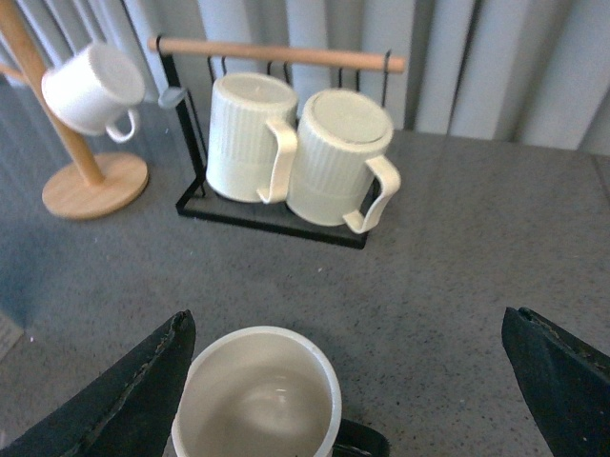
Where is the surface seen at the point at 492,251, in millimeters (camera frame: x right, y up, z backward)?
(200, -20, -404)

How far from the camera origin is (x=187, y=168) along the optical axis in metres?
0.54

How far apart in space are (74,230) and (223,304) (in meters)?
0.23

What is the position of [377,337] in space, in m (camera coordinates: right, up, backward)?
(0.065, -0.094, -0.339)

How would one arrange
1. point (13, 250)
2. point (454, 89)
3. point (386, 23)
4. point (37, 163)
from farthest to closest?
point (37, 163) → point (454, 89) → point (386, 23) → point (13, 250)

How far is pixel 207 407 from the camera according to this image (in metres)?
0.26

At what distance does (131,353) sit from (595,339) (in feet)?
1.27

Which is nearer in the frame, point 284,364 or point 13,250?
point 284,364

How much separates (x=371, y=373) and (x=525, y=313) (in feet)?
0.80

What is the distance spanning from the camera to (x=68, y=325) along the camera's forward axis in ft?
1.19

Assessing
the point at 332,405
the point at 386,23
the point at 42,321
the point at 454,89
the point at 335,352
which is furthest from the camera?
the point at 454,89

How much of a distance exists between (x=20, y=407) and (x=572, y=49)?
68.6cm

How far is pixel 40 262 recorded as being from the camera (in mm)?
426

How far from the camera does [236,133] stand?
1.090ft

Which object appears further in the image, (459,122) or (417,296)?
(459,122)

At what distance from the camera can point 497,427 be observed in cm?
28.1

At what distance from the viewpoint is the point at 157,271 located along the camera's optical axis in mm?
406

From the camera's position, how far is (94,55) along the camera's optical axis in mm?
375

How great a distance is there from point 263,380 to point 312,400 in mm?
42

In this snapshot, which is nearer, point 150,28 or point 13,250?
point 13,250

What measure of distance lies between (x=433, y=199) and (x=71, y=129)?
1.451ft

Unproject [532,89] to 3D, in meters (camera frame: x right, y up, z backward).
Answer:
(0.313, 0.198, -0.519)

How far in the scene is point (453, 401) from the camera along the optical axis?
29.7cm
